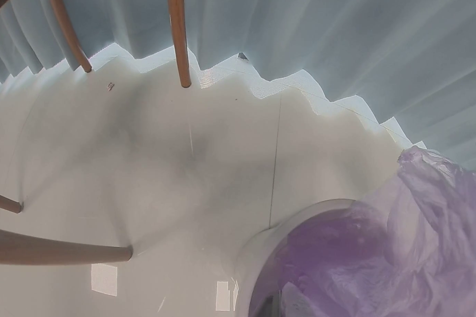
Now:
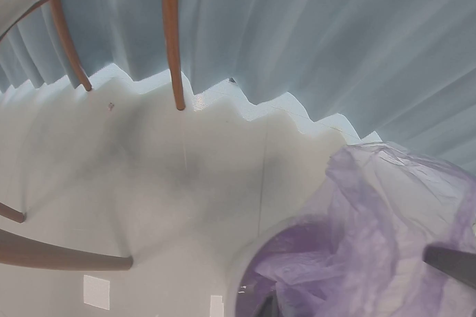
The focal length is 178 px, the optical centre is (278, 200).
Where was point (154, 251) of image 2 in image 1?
[156, 240]
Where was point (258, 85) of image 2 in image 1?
[270, 62]
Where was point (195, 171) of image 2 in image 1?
[201, 152]
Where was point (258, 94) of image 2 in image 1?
[270, 71]
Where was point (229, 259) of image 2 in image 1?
[237, 248]
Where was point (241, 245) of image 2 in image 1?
[251, 234]
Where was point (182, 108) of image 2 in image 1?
[188, 85]
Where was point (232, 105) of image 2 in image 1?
[242, 83]
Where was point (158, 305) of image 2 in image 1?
[161, 298]
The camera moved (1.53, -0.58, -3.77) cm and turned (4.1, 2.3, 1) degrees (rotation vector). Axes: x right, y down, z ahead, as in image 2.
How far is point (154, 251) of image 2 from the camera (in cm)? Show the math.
In image 1: (156, 240)
Lens distortion: too large to triangulate
Depth ≈ 33.2 cm
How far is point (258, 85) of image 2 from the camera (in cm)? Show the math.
In image 1: (270, 62)
Lens distortion: too large to triangulate
Depth ≈ 41.7 cm
